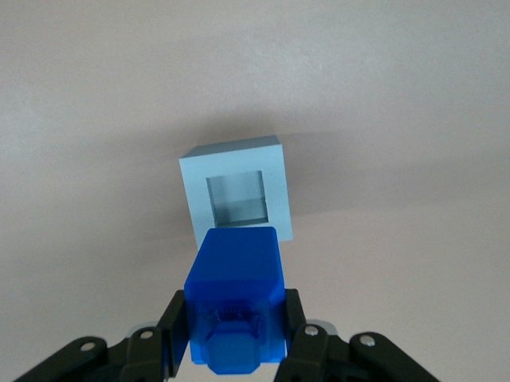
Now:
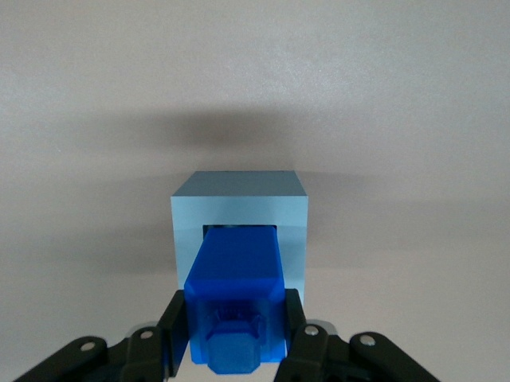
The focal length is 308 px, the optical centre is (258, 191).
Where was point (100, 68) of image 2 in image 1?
[110, 73]
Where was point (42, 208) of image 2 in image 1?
[77, 194]
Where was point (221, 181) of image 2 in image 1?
[217, 147]
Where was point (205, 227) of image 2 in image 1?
[207, 180]
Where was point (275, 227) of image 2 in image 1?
[261, 172]
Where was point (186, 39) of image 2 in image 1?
[175, 40]
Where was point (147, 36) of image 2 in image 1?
[144, 42]
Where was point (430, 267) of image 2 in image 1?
[400, 201]
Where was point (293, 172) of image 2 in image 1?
[274, 136]
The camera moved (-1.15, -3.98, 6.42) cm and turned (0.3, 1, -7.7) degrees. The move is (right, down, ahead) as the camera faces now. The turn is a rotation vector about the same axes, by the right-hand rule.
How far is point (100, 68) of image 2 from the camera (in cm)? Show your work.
Match in image 1: (110, 73)
Lens distortion: small
Corrected for the turn = (110, 73) rotated by (-0.3, -1, 7.7) degrees = (121, 55)
Shift in x = 121 - 100 = 21 px
Pixels from centre = 121 - 258 = -137 px
Depth = (focal length * move right - pixels from centre * move ahead) / shift = (308 * (-1.15) - (-137) * 6.42) / 21 = (-354.2 - (-879.54)) / 21 = 525.34 / 21 = 25.0 cm
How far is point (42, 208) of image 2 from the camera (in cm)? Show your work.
Match in image 1: (77, 194)
Lens distortion: small
Corrected for the turn = (77, 194) rotated by (-0.3, -1, 7.7) degrees = (71, 171)
Shift in y = 171 - 208 = -37 px
Pixels from centre = 171 - 191 = -20 px
Depth = (focal length * move down - pixels from centre * move ahead) / shift = (308 * (-3.98) - (-20) * 6.42) / (-37) = (-1225.84 - (-128.4)) / (-37) = -1097.44 / (-37) = 29.7 cm
